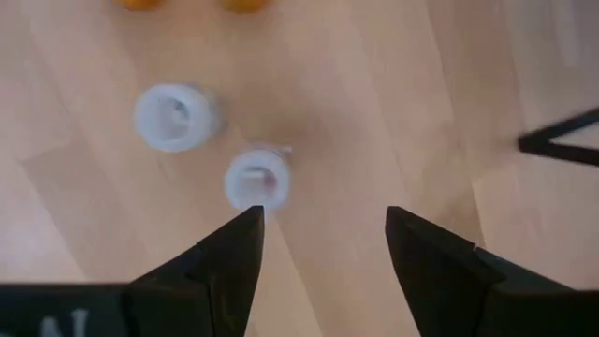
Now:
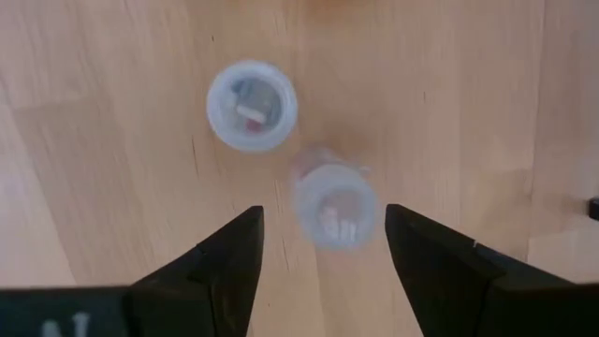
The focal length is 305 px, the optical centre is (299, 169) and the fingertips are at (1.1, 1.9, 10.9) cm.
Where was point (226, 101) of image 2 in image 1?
[151, 121]
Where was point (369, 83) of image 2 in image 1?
[289, 78]
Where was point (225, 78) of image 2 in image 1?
[143, 102]
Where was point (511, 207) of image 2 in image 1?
[446, 156]
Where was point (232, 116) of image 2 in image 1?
[159, 130]
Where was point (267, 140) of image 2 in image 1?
[189, 139]
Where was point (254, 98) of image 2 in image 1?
[170, 113]
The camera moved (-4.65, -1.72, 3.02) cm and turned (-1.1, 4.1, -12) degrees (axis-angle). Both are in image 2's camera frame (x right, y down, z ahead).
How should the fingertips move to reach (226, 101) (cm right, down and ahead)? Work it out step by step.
Same point in image 1: (151, 121)
Lens distortion: small
Corrected for the turn = (151, 121) rotated by (1.1, -4.1, 12) degrees = (137, 80)
Disparity in x = 137 - 226 = -89 px
Pixels from centre = 137 - 299 = -162 px
Depth = (focal length * move right - pixels from centre * move ahead) / disparity = (305 * (-4.65) - (-162) * 3.02) / (-89) = (-1418.25 - (-489.24)) / (-89) = -929.01 / (-89) = 10.4 cm
Right of the camera = (x - centre x) * depth / focal length = (226 - 299) * 10.4 / 305 = -2.5 cm
Down from the camera = (y - centre y) * depth / focal length = (101 - 169) * 10.4 / 305 = -2.3 cm
Offset = (right, down, depth) - fingertips = (-2.5, -2.3, 10.4) - (1.1, 1.9, 10.9) = (-3.6, -4.2, -0.5) cm
Would the fingertips close on that exact spot? no
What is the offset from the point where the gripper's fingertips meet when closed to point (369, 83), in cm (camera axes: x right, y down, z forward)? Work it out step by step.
Same point in image 1: (289, 78)
Lens distortion: small
Corrected for the turn = (289, 78) rotated by (1.1, -4.1, 12) degrees = (287, 69)
Disparity in x = 287 - 369 = -82 px
Pixels from centre = 287 - 299 = -12 px
Depth = (focal length * move right - pixels from centre * move ahead) / disparity = (305 * (-4.65) - (-12) * 3.02) / (-82) = (-1418.25 - (-36.24)) / (-82) = -1382.01 / (-82) = 16.9 cm
Right of the camera = (x - centre x) * depth / focal length = (369 - 299) * 16.9 / 305 = 3.9 cm
Down from the camera = (y - centre y) * depth / focal length = (83 - 169) * 16.9 / 305 = -4.8 cm
Offset = (right, down, depth) - fingertips = (3.9, -4.8, 16.9) - (1.1, 1.9, 10.9) = (2.8, -6.7, 6.0) cm
Would the fingertips close on that exact spot? no
